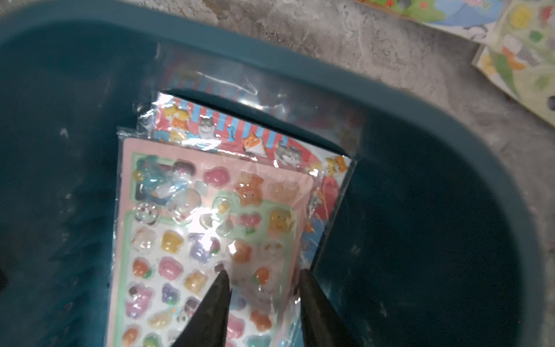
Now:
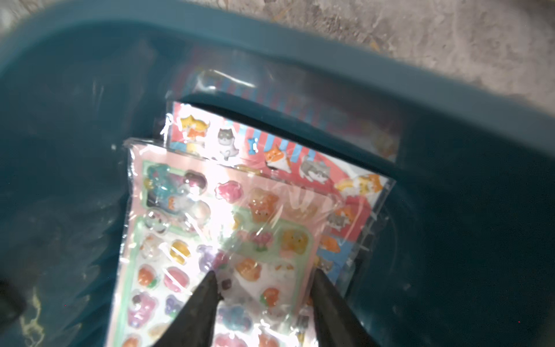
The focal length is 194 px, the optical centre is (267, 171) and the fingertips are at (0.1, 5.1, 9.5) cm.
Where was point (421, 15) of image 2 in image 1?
[337, 32]
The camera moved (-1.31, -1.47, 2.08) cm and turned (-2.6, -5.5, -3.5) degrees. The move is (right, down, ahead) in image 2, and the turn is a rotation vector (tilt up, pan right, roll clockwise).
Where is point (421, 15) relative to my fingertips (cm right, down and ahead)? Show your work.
Same point in image 1: (337, 32)
Lens distortion: small
Corrected for the turn = (337, 32) rotated by (2.6, 5.5, 3.5) degrees = (371, 17)
Parallax in x = 371 - 421 = -50 px
Pixels from centre = 371 - 267 = 104 px
Depth = (focal length * move right - pixels from centre * move ahead) / parallax = (194 * (-1.31) - 104 * 2.08) / (-50) = (-254.14 - 216.32) / (-50) = -470.46 / (-50) = 9.4 cm
Right of the camera ~ 7.5 cm
Down from the camera ~ -7.0 cm
From the fingertips = (right, down, depth) - fingertips = (7.5, -7.0, 9.4) - (0.1, 5.1, 9.5) = (7.4, -12.1, -0.1) cm
Would the fingertips close on that exact spot? no
